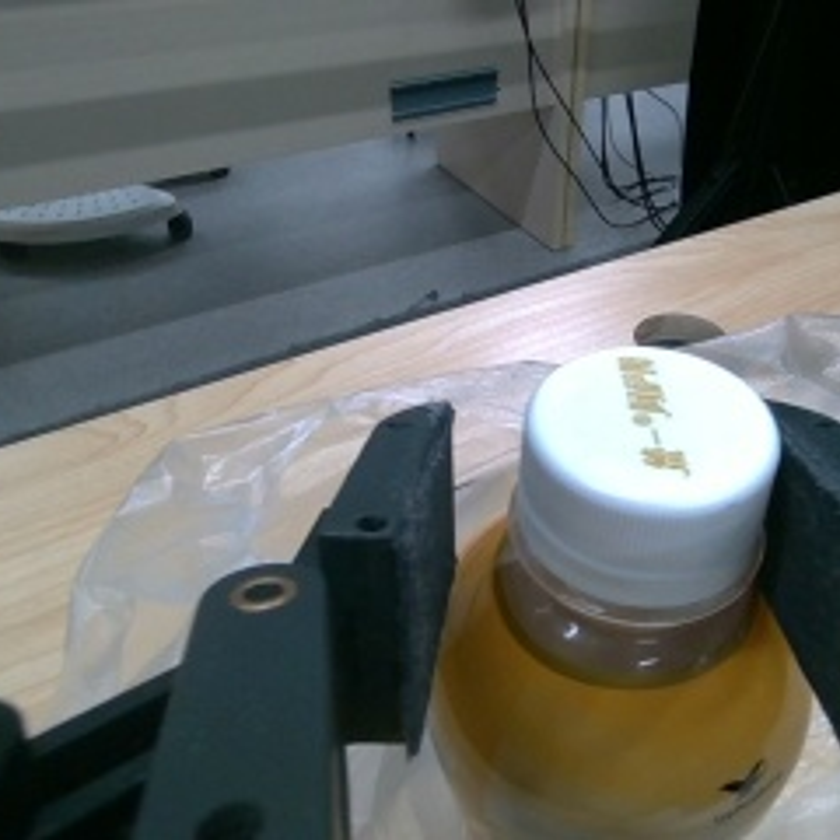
Q1. If this image were displayed normally, would the bottle seen at [621, 694] show up on the left or right half?
A1. Right

Q2. If I flick the bottle seen at [621, 694] sideways toward whichever left-or-right border of the image is closest, does it go right or left?
A2. Right

